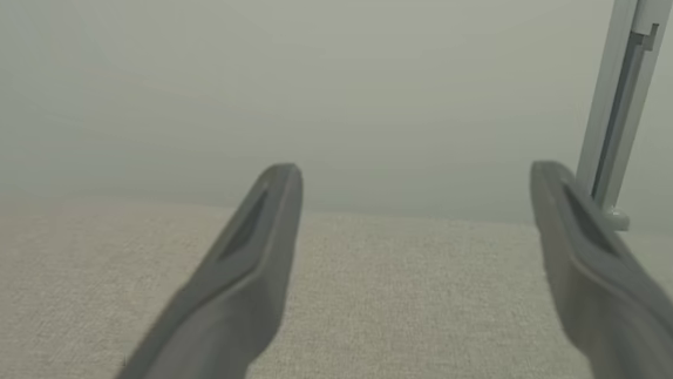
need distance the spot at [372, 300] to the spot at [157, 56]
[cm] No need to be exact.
49
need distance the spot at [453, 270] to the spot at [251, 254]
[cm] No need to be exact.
33
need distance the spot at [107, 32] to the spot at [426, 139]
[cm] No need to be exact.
41
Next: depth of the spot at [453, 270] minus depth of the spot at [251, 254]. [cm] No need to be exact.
32
